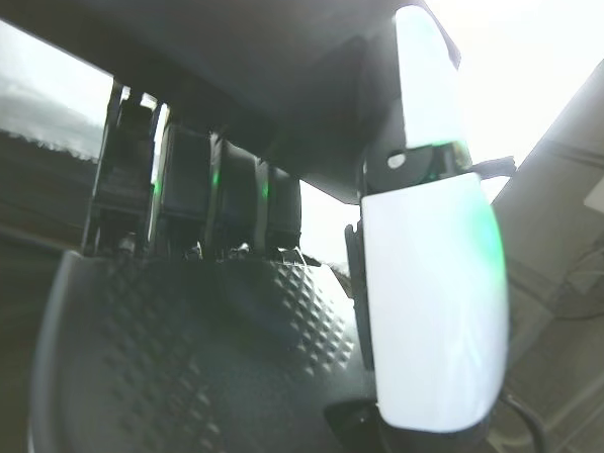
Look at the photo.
1. How far is it from point x=31, y=215 over to point x=534, y=207?
(a) 2.39m (b) 7.10m (c) 1.39m (d) 4.12m
a
2. Is point x=569, y=283 less than 4m out from the lens?
(a) Yes (b) No
a
3. Tell me the distance from the camera to point x=31, y=215.
(a) 0.51m (b) 0.81m
a
4. depth from camera for point x=577, y=303
(a) 1.78m (b) 0.83m
a
5. In this picture, how far from the camera is point x=528, y=348?
(a) 3.08m (b) 0.74m (c) 1.19m (d) 1.92m
d
